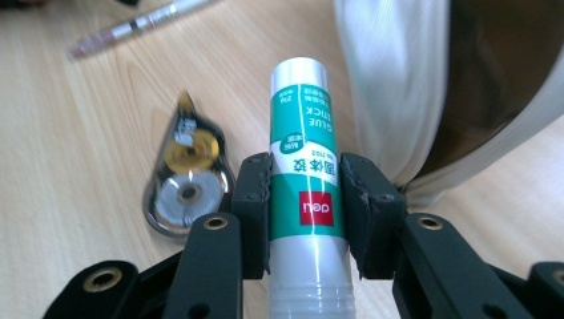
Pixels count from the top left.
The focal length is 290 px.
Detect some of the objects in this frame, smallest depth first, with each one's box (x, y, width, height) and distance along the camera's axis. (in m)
1. white fabric bag: [335, 0, 229, 206]; 0.089 m
2. correction tape dispenser: [144, 92, 90, 146]; 0.155 m

